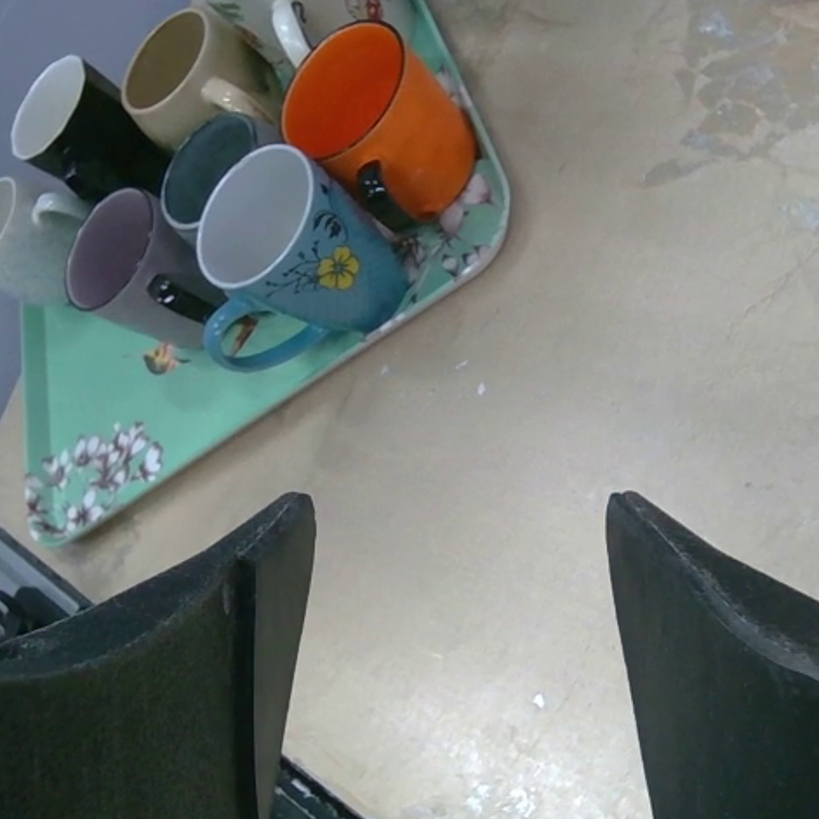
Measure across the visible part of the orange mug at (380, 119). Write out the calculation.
Real size ≈ 11.4 cm
Edge pixels: (308, 57), (461, 189)
Apparent size = √((461 - 308)² + (189 - 57)²) = 202 px
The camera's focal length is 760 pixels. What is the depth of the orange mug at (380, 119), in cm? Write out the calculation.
Distance = focal length × real size / apparent size = 760 × 11.4 / 202 = 42.9 cm
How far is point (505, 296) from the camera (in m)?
0.429
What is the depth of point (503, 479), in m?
0.398
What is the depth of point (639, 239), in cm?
39.5
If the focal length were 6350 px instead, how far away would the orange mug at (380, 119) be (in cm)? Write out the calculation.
Distance = focal length × real size / apparent size = 6350 × 11.4 / 202 = 358.4 cm
